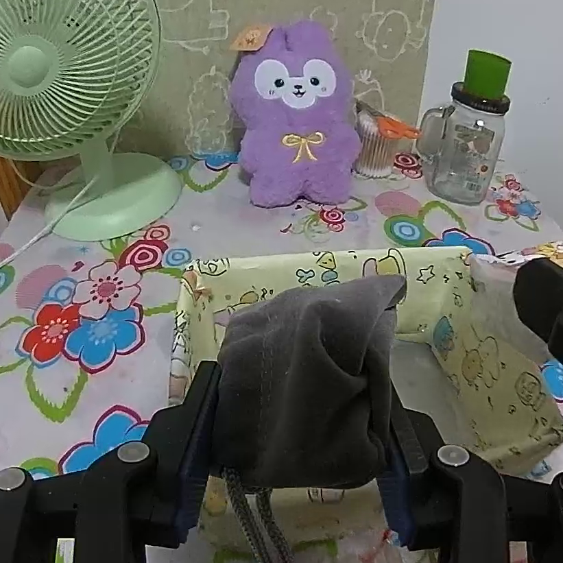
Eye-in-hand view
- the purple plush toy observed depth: 43.2cm
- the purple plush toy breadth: 12.6cm
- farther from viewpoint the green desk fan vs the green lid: the green lid
